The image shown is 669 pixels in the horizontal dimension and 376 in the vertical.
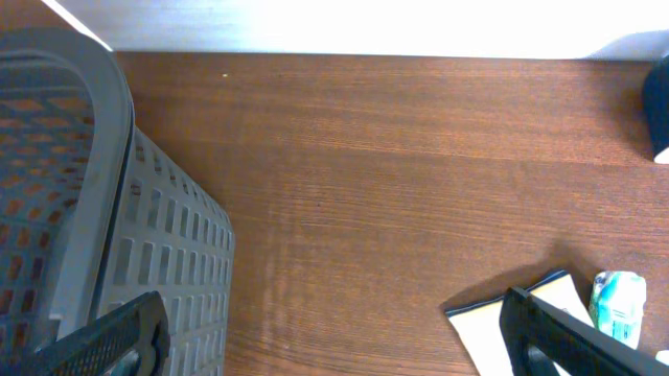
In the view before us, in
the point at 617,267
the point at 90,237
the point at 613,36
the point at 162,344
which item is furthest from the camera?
the point at 613,36

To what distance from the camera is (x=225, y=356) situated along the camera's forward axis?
1.316 ft

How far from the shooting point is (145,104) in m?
0.514

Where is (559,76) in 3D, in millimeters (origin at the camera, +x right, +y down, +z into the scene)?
(302, -152, 454)

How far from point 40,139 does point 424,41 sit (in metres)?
0.462

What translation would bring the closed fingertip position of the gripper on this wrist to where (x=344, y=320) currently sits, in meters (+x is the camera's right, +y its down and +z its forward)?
(0.011, 0.121, 0.303)

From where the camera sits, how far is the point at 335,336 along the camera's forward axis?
395mm

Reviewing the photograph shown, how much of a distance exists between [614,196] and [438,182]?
0.679 ft

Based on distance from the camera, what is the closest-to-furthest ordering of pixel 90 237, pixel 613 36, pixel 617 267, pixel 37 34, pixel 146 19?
pixel 90 237, pixel 37 34, pixel 617 267, pixel 613 36, pixel 146 19

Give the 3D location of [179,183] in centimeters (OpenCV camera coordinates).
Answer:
(-12.8, -0.5, 27.7)

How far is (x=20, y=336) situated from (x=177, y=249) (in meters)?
0.284

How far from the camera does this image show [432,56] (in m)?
0.483

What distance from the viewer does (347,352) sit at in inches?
15.30

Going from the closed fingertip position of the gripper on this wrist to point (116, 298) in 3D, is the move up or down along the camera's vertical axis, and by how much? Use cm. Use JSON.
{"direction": "down", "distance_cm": 2.7}

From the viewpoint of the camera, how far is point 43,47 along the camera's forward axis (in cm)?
20.1

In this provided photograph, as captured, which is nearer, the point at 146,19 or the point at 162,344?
the point at 162,344

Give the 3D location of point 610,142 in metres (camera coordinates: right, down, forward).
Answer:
(0.346, -0.058, 0.422)

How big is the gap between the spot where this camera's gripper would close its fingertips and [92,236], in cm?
13.4

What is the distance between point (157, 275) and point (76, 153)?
0.238 m

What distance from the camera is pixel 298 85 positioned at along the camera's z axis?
0.495m

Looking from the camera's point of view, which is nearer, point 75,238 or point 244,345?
point 75,238

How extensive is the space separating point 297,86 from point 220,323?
0.331 meters

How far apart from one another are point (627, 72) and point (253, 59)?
51.9cm

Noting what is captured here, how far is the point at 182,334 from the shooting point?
28.1 cm

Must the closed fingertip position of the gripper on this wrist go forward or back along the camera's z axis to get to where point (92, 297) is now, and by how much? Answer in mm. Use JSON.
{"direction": "forward", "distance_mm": 61}

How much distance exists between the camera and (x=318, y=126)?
18.61 inches

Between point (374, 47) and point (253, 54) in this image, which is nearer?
point (374, 47)
